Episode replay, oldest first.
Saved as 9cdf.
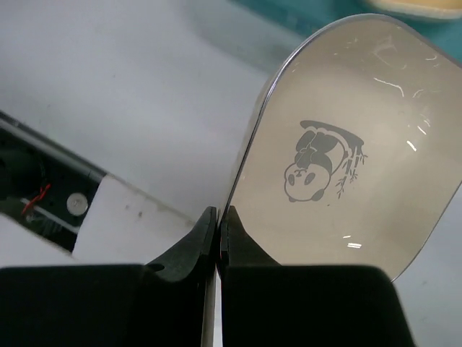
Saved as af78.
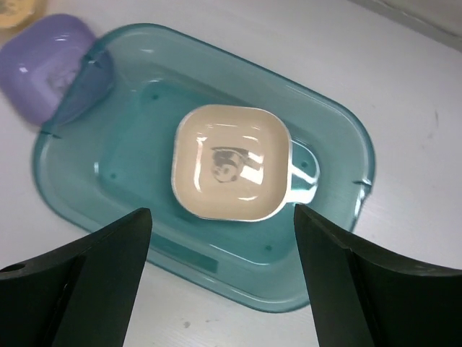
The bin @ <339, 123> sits 34 cm from the camera.
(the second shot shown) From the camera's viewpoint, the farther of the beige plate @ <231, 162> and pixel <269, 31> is pixel <269, 31>.
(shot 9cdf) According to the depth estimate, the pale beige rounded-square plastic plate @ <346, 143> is 18 cm from the camera.
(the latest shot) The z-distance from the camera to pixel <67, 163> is 34 cm.
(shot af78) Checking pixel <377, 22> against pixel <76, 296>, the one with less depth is pixel <76, 296>.
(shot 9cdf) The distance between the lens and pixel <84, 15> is 37 cm.
